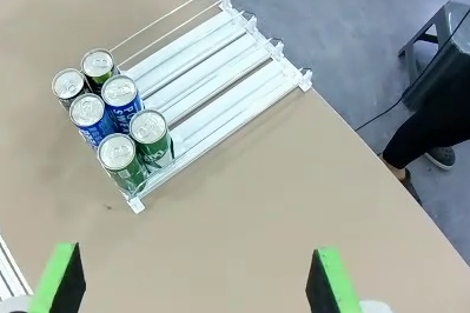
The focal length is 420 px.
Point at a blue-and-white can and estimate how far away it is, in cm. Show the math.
Pixel: (120, 94)
Endpoints: (108, 110), (139, 97)
Apparent size = √((139 − 108)² + (110 − 97)²) = 34 px
True size ≈ 4.9 cm
Distance from the camera = focal length × true size ÷ apparent size = 420 × 4.9 ÷ 34 = 60.5 cm
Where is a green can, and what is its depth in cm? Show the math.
Pixel: (117, 151)
Endpoints: (107, 170), (138, 157)
Apparent size = √((138 − 107)² + (170 − 157)²) = 34 px
True size ≈ 4.4 cm
Distance from the camera = focal length × true size ÷ apparent size = 420 × 4.4 ÷ 34 = 54.4 cm
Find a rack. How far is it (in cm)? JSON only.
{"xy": [219, 74], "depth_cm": 75.1}
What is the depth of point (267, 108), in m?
0.723
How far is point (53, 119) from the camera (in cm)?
74.3
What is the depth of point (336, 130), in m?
0.702
